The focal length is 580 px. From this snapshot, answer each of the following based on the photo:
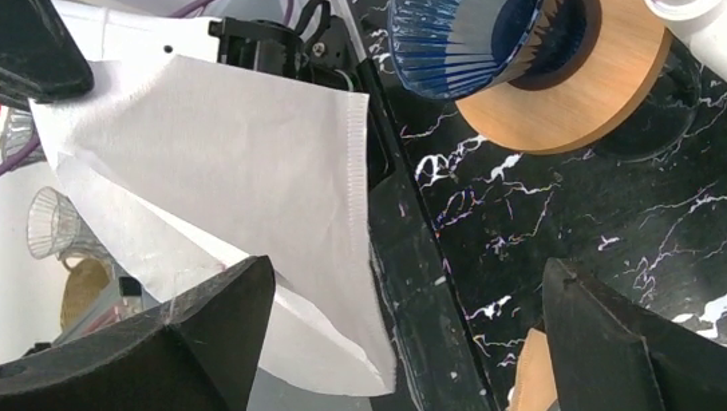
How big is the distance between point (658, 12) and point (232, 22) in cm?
35.4

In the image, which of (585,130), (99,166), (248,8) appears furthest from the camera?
(248,8)

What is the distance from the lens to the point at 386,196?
54.3 centimetres

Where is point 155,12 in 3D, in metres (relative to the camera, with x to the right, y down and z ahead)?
(-0.279, -0.263, 0.823)

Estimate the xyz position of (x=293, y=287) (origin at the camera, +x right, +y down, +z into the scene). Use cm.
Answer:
(-1.8, 2.1, 15.4)

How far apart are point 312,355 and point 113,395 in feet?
0.27

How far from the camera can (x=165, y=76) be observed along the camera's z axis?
0.507ft

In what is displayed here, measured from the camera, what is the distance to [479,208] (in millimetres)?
464

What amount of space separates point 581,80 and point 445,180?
0.782 ft

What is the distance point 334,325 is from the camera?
0.16 metres

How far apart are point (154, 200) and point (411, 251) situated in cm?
37.9

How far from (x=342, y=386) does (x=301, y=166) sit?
6.1cm

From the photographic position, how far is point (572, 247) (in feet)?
1.32

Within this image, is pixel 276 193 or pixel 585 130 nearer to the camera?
pixel 276 193

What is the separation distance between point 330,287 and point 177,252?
3.9 cm

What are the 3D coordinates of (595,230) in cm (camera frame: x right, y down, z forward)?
(16.3, 1.8, 39.1)

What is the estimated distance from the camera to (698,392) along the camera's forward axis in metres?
0.06

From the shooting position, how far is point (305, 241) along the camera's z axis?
15.8cm

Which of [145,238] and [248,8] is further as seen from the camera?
[248,8]

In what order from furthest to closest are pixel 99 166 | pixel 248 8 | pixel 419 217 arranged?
pixel 248 8, pixel 419 217, pixel 99 166

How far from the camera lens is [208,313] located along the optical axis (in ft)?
0.36

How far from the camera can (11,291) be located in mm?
1980
